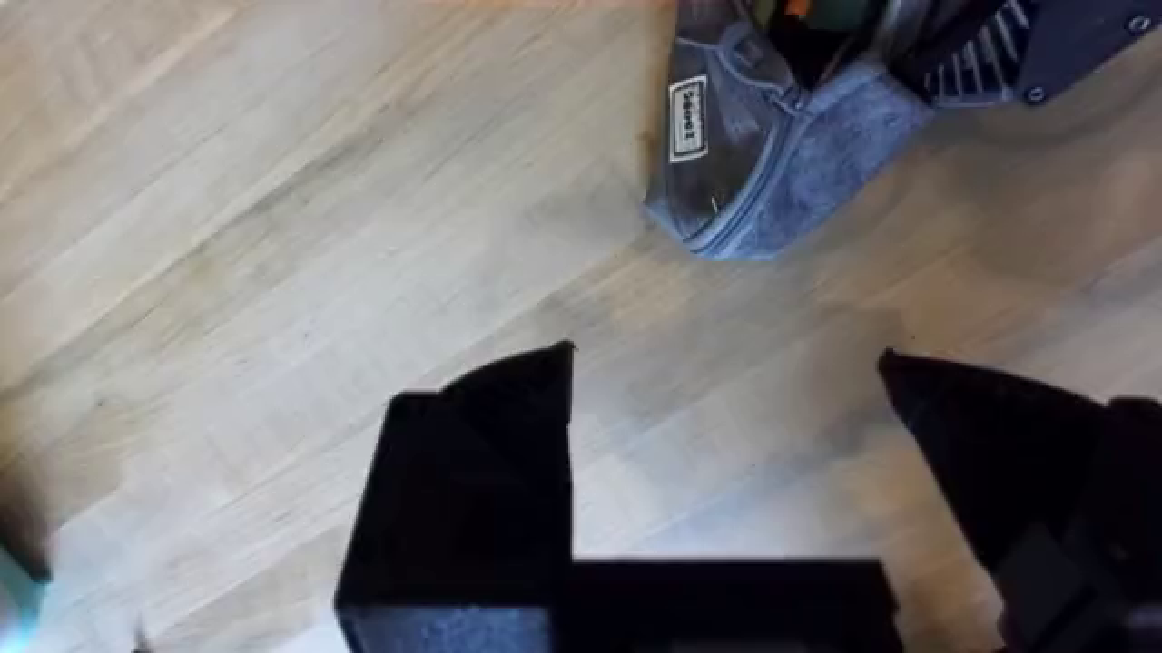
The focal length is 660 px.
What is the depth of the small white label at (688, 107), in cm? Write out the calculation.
True span ≈ 3.7 cm
Edges: (688, 78), (688, 160)
Span in the image = 160 - 78 = 82 px
Distance from the camera = focal length × true span / span in the image = 660 × 3.7 / 82 = 29.8 cm
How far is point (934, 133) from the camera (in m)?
0.333
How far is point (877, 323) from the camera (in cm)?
34.5
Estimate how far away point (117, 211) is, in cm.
39.7
